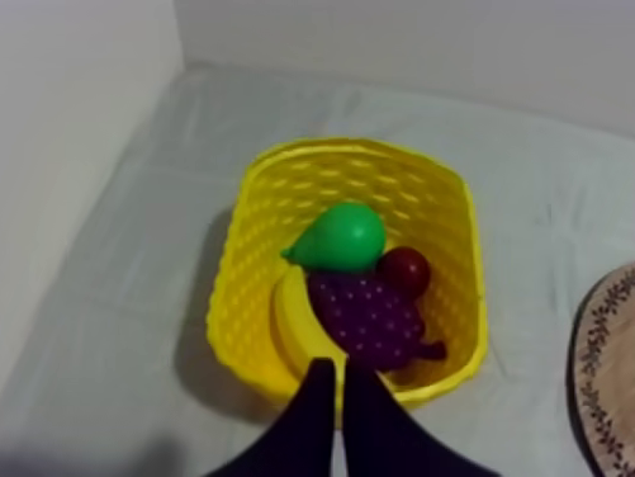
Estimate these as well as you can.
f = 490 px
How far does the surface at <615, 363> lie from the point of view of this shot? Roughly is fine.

15 in.

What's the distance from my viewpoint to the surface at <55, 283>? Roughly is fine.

18 in.

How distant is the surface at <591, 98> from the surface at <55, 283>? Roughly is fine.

28 in.

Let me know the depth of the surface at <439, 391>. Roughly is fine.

11 in.

